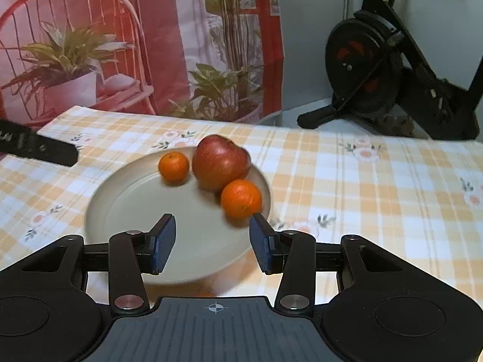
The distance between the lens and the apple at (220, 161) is 0.283 meters.
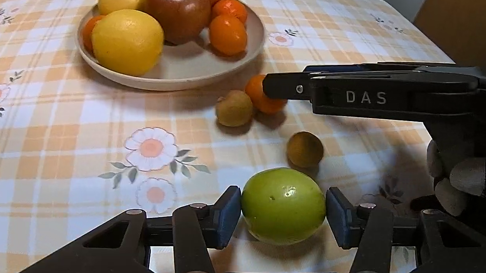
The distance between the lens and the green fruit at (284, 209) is 0.133 meters.
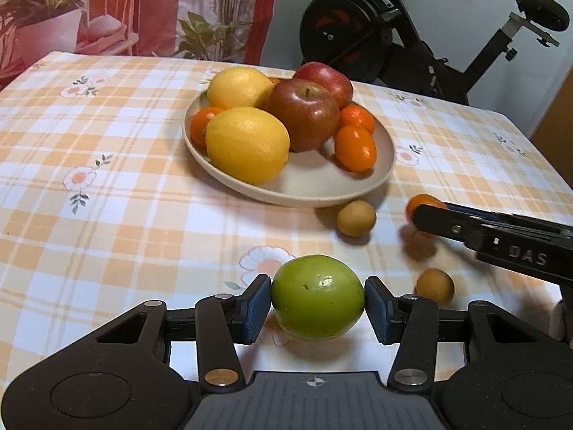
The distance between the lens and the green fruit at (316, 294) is 0.134 meters.
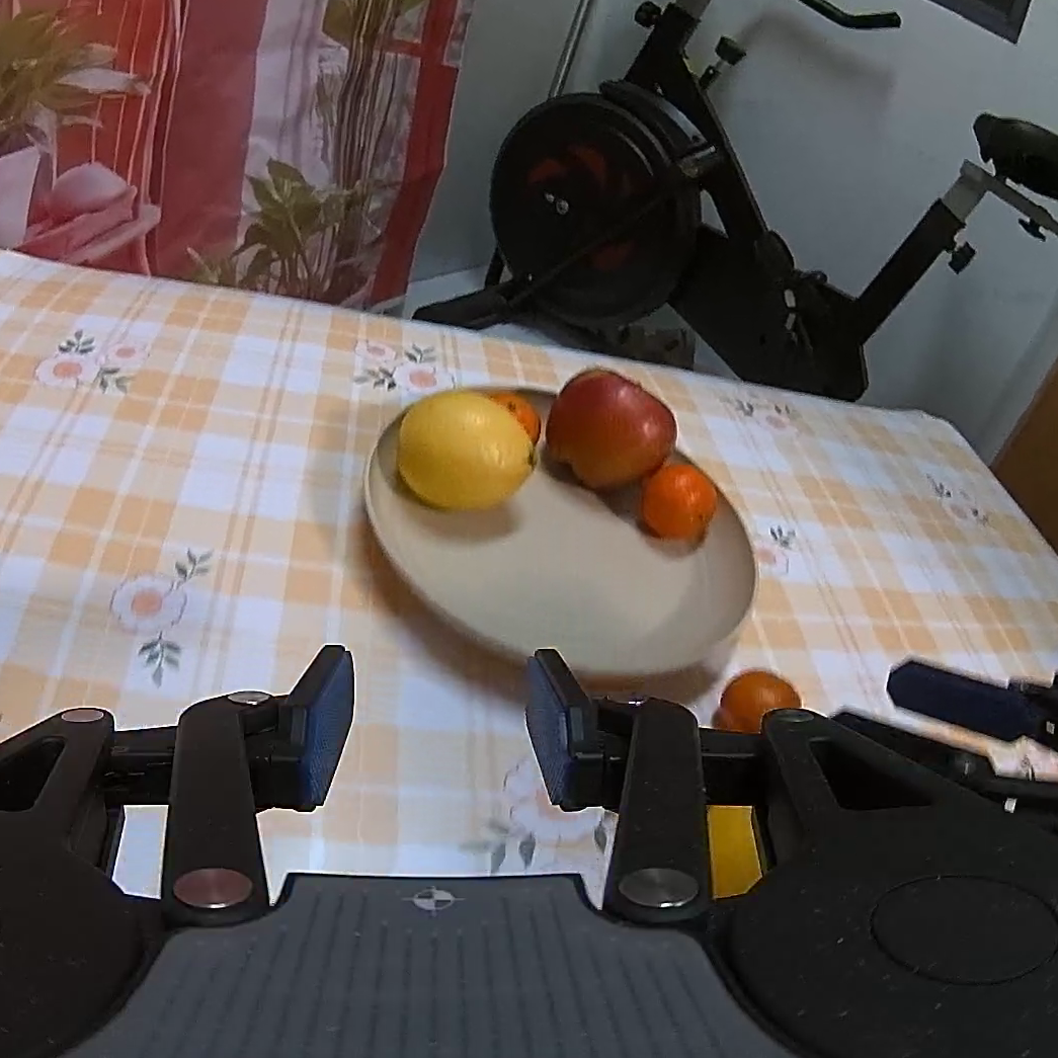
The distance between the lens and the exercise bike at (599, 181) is 1.328 meters.
